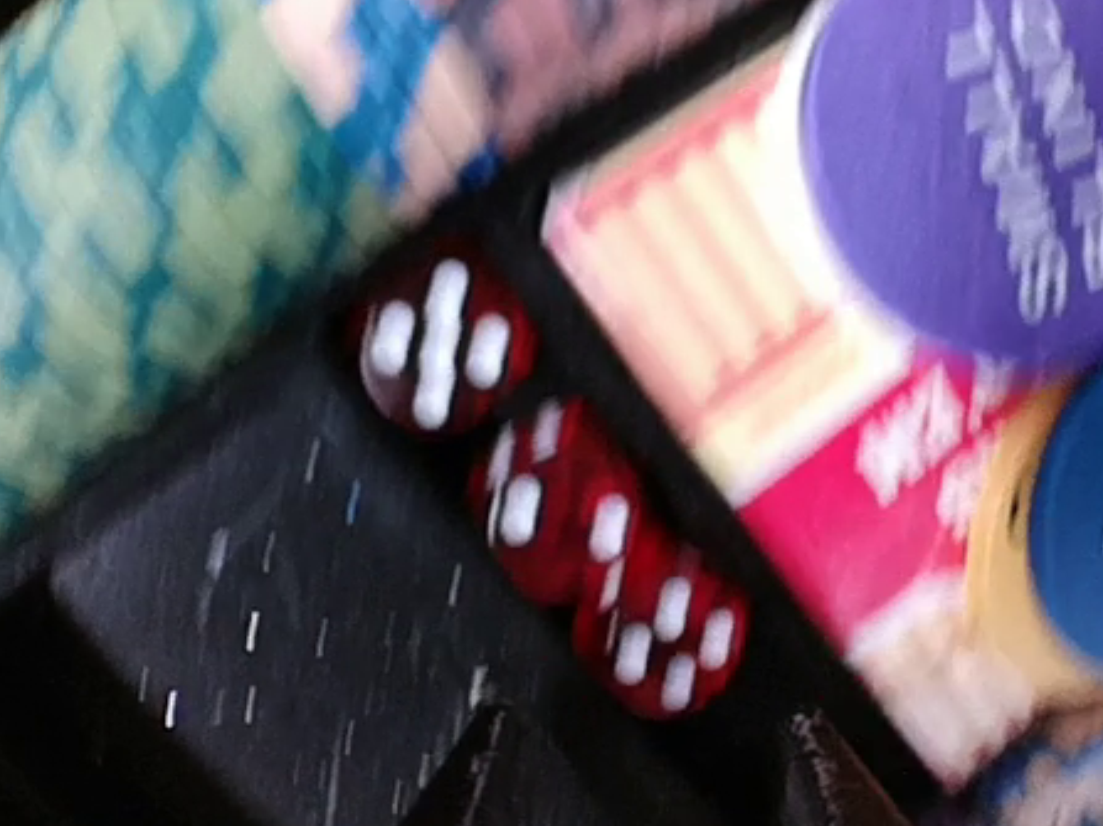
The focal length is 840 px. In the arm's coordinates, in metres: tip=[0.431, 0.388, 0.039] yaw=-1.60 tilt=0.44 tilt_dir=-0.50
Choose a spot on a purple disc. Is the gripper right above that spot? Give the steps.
Purple disc: at (998, 159)
Spot straight below the gripper: (635, 703)
Offset right in the picture ≈ 0.030 m
Offset up in the picture ≈ 0.067 m
Picture right, in the arm's axes = (cos(yaw), sin(yaw)) = (cos(-1.60), sin(-1.60)) = (-0.029, -1.000)
Picture up, in the arm's axes = (-sin(yaw), cos(yaw)) = (1.000, -0.029)
Move = offset right × picture right + offset up × picture up = 0.030 × (-0.029, -1.000) + 0.067 × (1.000, -0.029) = (0.066, -0.032) m
Target = tip + move = (0.431, 0.388) + (0.066, -0.032) = (0.497, 0.356) m
Length of the move = √(0.066² + (-0.032)²) = 0.073 m
Lined up (within 0.02 m)? 0.073 ≥ 0.02, so no
